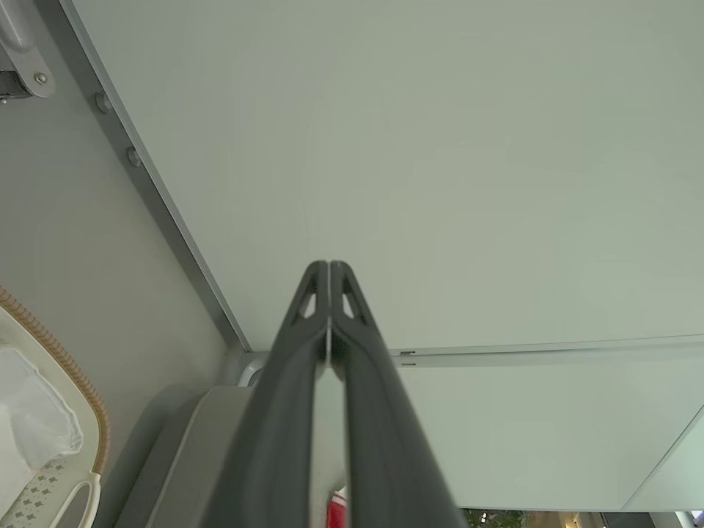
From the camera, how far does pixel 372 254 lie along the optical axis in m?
0.687

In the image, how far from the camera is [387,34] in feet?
1.500

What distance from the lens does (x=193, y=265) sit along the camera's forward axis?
811 millimetres

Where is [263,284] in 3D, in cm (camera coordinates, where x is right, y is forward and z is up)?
(-18.7, 75.2, -4.3)

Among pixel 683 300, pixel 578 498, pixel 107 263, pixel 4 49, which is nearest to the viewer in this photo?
pixel 4 49

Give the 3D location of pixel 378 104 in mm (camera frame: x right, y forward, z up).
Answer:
(38, 515, 232)

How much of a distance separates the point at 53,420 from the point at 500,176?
2.217 feet

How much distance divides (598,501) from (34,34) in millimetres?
1918

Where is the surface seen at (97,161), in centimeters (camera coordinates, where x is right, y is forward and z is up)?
(-43.7, 56.4, 17.6)

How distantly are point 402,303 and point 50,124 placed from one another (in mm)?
692

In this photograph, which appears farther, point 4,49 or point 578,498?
point 578,498

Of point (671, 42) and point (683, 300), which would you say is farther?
point (683, 300)

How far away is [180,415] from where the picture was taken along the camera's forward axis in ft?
2.174

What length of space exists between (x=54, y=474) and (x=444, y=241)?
645 millimetres

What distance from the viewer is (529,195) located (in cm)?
58.5

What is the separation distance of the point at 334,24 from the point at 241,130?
0.678ft

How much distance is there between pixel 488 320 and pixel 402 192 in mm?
353

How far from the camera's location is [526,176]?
0.565 meters

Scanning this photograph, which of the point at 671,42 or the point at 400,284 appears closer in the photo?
the point at 671,42

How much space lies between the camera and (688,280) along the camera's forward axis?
65.5cm

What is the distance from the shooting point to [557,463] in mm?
1117

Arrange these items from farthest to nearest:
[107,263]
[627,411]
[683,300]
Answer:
[627,411] > [683,300] > [107,263]

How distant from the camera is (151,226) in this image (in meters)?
0.686
